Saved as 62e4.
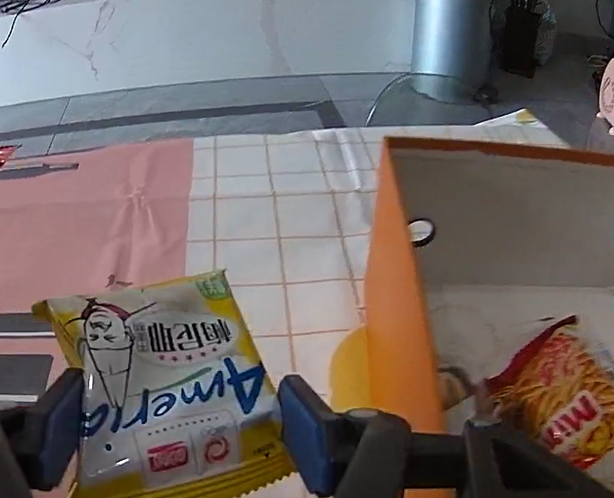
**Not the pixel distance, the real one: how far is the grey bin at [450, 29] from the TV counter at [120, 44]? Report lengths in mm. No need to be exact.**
992

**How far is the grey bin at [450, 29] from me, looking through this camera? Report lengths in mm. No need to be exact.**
1501

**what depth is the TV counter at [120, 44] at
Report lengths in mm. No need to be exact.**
1553

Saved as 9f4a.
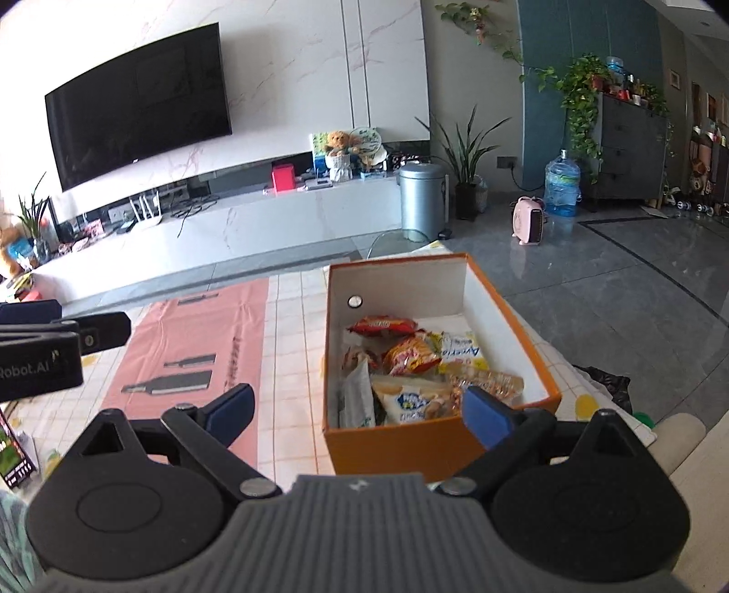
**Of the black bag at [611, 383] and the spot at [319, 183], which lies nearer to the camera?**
black bag at [611, 383]

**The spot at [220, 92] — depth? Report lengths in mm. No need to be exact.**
1471

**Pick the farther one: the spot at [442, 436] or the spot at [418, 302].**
spot at [418, 302]

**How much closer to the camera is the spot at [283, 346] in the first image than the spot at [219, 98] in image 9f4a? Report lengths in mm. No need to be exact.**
1138

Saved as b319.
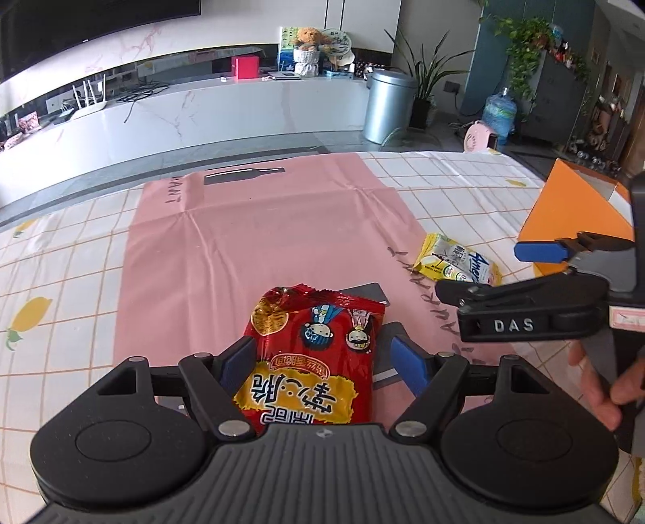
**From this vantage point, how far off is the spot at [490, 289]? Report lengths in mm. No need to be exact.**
157

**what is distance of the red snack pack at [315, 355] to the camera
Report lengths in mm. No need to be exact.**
164

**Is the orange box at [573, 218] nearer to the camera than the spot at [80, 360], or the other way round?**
spot at [80, 360]

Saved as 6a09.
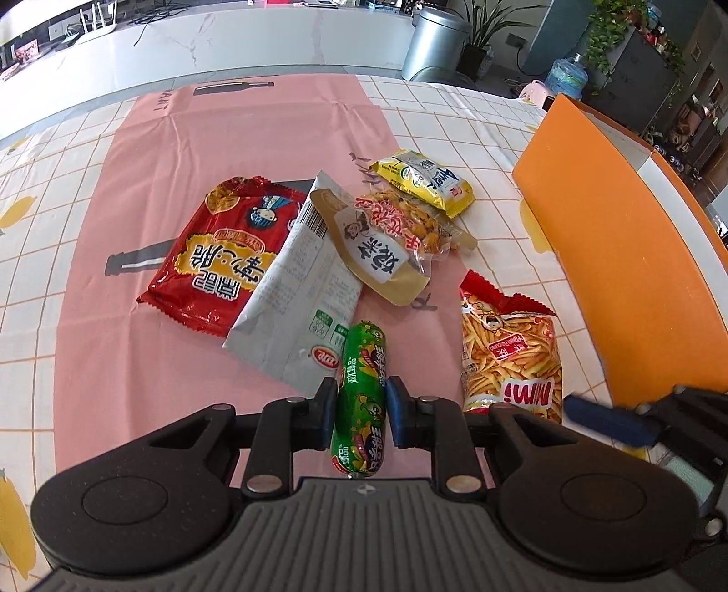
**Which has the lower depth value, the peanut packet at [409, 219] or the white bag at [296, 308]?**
white bag

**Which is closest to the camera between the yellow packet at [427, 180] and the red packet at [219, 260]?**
red packet

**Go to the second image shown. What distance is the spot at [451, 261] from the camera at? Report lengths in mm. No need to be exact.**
509

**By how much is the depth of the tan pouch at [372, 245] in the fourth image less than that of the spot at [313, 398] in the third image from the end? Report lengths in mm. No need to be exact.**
233

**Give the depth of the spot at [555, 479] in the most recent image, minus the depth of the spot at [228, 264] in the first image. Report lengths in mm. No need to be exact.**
-353

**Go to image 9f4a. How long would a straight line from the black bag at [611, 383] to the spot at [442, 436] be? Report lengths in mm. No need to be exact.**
560

